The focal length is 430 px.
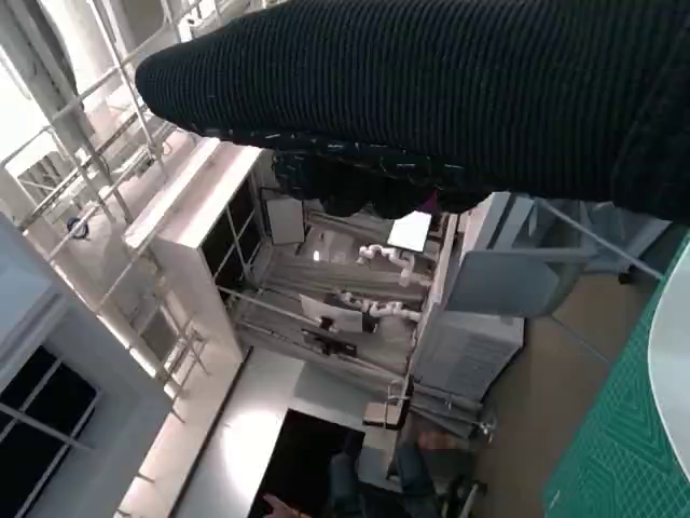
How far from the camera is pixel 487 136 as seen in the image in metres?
0.068

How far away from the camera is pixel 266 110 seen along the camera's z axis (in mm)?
83

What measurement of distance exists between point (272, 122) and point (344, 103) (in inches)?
0.67

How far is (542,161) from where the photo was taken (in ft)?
0.217

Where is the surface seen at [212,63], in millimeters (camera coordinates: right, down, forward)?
(-26, -39, 86)

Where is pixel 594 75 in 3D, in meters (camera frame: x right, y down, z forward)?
(0.034, -0.025, 0.059)

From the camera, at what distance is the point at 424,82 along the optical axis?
0.070m

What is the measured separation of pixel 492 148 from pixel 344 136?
27mm

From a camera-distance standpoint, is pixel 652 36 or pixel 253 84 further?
pixel 253 84

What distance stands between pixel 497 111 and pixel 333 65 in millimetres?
29

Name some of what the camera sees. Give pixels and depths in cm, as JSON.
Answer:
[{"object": "glove", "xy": [431, 85], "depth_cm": 6.9}]

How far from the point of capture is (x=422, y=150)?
0.247 feet

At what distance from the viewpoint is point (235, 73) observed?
3.27 inches

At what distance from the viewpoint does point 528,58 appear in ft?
0.204

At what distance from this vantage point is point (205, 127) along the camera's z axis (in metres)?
0.093

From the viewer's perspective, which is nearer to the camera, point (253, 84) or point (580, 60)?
point (580, 60)
